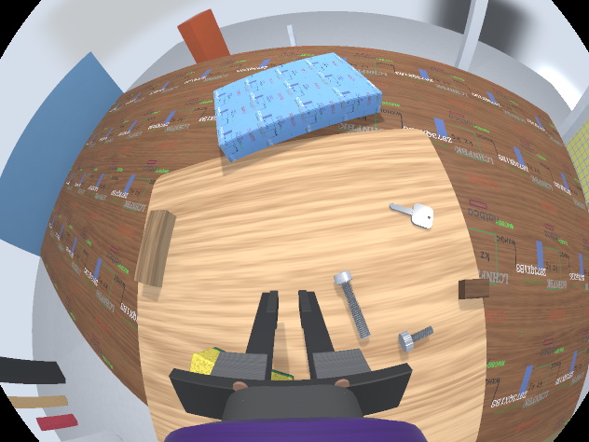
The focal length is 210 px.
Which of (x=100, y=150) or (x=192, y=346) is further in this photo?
(x=100, y=150)

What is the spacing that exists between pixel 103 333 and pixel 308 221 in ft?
1.20

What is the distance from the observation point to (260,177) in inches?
9.56

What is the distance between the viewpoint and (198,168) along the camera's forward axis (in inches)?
10.63

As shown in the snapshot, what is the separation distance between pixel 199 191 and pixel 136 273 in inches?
5.31

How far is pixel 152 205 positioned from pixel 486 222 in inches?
17.59

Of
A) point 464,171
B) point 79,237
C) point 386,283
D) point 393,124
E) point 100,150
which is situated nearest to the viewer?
point 386,283

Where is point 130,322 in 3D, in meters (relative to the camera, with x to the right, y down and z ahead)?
(-0.224, 0.138, 0.203)

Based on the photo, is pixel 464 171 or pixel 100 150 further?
pixel 100 150

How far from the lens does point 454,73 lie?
0.916ft

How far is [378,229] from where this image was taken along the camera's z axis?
19.6cm

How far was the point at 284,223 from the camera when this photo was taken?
21.6 cm

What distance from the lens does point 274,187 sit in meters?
0.23

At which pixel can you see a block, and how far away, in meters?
(473,288), 0.141 meters

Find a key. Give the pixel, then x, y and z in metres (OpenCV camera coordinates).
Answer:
(417, 214), at (0.125, -0.007, 0.190)

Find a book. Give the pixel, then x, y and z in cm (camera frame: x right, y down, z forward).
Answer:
(290, 103), at (-0.6, -14.9, 23.7)

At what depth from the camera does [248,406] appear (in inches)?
1.66

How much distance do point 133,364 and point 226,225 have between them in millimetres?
244

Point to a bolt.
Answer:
[353,304]

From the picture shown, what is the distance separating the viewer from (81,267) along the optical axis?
260 mm

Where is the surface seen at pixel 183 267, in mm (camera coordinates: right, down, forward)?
(-130, 54, 218)
